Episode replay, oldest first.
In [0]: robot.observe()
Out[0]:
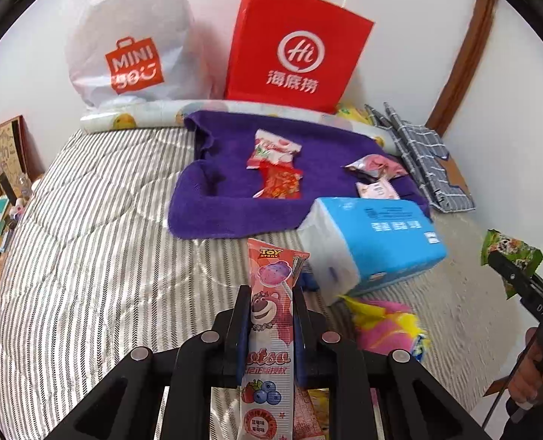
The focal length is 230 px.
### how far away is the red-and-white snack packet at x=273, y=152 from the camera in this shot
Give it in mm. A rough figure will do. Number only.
298

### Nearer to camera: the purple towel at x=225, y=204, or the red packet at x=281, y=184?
purple towel

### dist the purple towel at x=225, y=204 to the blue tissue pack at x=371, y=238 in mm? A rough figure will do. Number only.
129

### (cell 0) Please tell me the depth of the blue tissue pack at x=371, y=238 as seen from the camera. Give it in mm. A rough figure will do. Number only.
182

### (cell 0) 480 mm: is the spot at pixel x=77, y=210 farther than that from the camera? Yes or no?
no

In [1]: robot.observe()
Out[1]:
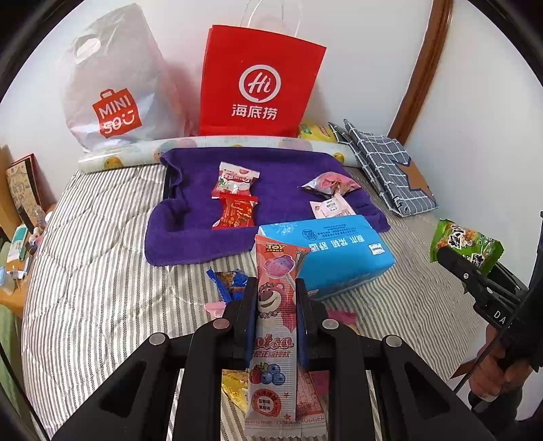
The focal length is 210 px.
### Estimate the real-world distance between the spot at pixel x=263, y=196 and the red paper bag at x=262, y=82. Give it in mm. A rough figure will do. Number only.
241

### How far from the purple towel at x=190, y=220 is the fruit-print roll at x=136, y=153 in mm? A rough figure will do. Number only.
193

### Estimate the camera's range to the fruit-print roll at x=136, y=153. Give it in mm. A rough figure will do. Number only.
301

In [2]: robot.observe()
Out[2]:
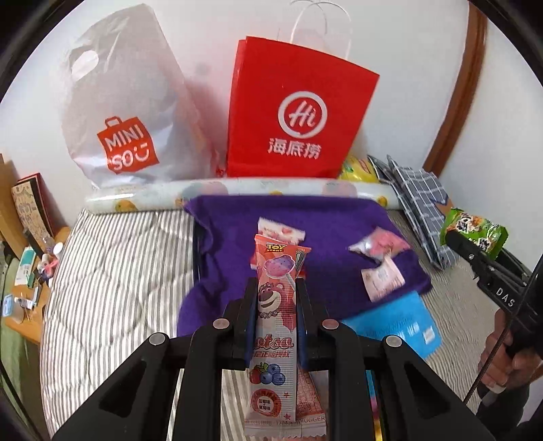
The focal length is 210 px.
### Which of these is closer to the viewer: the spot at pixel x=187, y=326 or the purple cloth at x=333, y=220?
spot at pixel x=187, y=326

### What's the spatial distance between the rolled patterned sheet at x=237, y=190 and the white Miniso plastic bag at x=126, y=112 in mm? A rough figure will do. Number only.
210

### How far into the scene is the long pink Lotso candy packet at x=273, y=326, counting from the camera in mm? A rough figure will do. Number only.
94

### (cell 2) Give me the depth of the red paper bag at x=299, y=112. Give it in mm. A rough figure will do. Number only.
301

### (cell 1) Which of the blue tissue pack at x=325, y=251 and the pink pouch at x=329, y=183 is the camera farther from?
pink pouch

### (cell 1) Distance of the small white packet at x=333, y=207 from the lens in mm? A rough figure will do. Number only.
326

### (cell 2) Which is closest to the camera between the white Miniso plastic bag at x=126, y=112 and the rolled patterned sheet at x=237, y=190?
white Miniso plastic bag

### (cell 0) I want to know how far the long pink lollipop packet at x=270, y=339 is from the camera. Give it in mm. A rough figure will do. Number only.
90

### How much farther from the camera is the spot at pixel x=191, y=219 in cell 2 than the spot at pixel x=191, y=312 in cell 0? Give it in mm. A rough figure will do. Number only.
145

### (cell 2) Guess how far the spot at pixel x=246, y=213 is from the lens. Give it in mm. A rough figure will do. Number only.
319

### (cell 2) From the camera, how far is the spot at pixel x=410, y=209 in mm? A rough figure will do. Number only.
405

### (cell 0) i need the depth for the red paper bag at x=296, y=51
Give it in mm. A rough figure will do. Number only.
332

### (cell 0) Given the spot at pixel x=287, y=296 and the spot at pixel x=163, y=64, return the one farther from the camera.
spot at pixel x=163, y=64

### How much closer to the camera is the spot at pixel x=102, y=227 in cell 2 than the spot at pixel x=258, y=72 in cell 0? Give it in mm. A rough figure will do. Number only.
103

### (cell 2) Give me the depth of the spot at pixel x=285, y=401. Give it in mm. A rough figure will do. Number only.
70

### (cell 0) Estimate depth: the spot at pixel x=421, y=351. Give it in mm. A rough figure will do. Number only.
116

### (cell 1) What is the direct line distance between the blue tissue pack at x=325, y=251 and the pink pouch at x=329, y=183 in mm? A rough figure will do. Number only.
163

